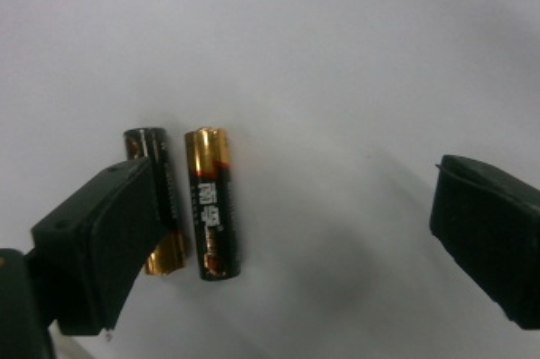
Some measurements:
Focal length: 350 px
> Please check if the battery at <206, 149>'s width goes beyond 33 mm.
No.
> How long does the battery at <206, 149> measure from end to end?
51 mm.
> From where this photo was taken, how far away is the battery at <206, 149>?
113 mm.
